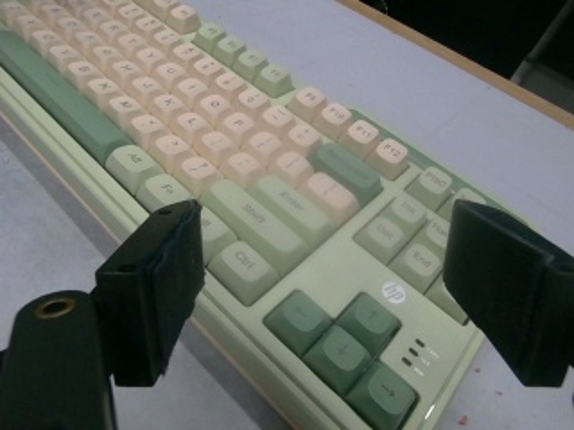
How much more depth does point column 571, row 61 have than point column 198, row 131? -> Around 114.0 centimetres
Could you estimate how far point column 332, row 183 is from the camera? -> Around 18.4 centimetres
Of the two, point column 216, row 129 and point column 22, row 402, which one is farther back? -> Point column 216, row 129
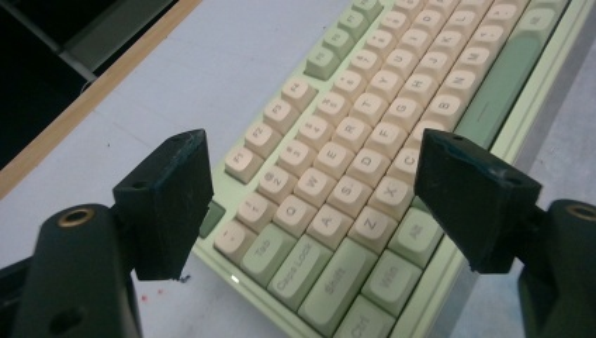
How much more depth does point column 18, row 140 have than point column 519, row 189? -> Around 127.1 centimetres
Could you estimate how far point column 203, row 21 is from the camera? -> Around 35.7 centimetres
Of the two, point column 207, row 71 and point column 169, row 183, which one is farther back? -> Point column 207, row 71
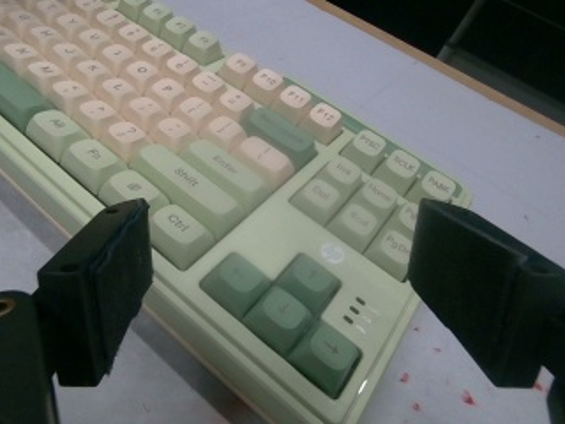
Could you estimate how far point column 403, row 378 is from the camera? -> Around 15.8 centimetres
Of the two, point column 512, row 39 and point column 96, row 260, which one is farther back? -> Point column 512, row 39
